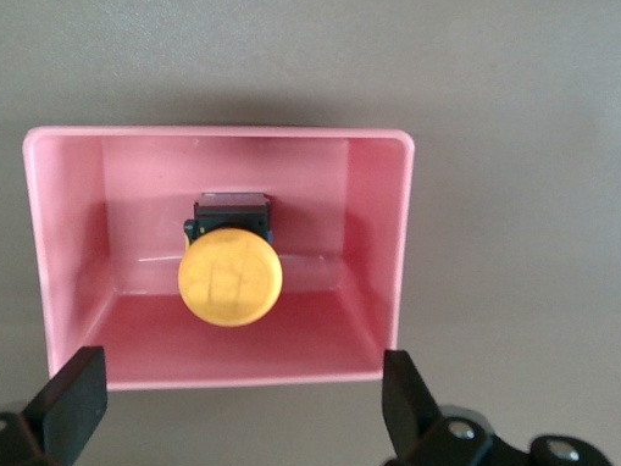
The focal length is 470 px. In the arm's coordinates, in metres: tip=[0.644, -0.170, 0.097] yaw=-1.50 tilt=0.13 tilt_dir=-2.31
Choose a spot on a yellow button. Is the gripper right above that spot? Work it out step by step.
Yellow button: pixel (229, 267)
Spot straight below the gripper: (241, 260)
Error right in the picture: about -0.005 m
Error up in the picture: about 0.028 m
Picture right, in the arm's axes = (cos(yaw), sin(yaw)) = (cos(-1.50), sin(-1.50)) = (0.071, -0.997)
Picture up, in the arm's axes = (-sin(yaw), cos(yaw)) = (0.997, 0.071)
Move = error right * picture right + error up * picture up = -0.005 * (0.071, -0.997) + 0.028 * (0.997, 0.071) = (0.028, 0.007) m
Goal = tip + move = (0.644, -0.170) + (0.028, 0.007) = (0.672, -0.163) m
Distance to move = sqrt(0.028^2 + 0.007^2) = 0.029 m
Lined up (within 0.02 m)? 0.029 >= 0.02, so no
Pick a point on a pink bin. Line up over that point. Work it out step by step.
Pink bin: pixel (115, 190)
Spot straight below the gripper: (241, 260)
Error right in the picture: about -0.064 m
Error up in the picture: about 0.042 m
Picture right, in the arm's axes = (cos(yaw), sin(yaw)) = (cos(-1.50), sin(-1.50)) = (0.071, -0.997)
Picture up, in the arm's axes = (-sin(yaw), cos(yaw)) = (0.997, 0.071)
Move = error right * picture right + error up * picture up = -0.064 * (0.071, -0.997) + 0.042 * (0.997, 0.071) = (0.037, 0.067) m
Goal = tip + move = (0.644, -0.170) + (0.037, 0.067) = (0.681, -0.103) m
Distance to move = sqrt(0.037^2 + 0.067^2) = 0.077 m
Already lined up (within 0.02 m)? 0.077 >= 0.02, so no
